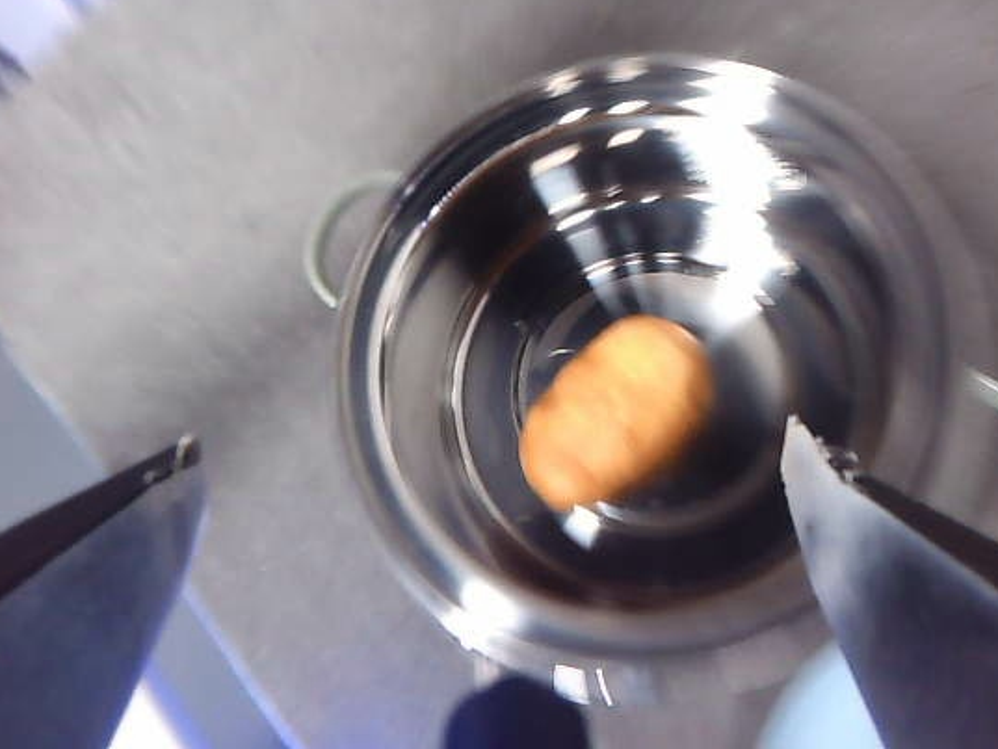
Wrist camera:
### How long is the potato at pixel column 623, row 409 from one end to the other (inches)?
About 3.6 inches.

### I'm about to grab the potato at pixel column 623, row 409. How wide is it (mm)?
My estimate is 59 millimetres.

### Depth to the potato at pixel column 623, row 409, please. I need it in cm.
33.7 centimetres, roughly.

